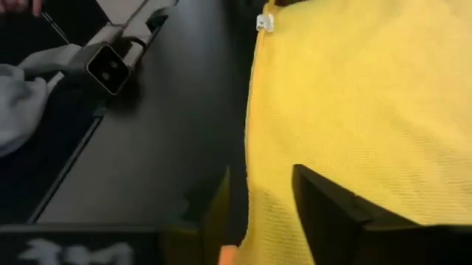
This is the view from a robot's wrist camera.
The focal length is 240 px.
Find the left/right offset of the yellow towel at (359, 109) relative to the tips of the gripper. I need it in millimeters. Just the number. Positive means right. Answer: +82
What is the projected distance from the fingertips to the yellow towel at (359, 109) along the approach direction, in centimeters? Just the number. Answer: 8.0
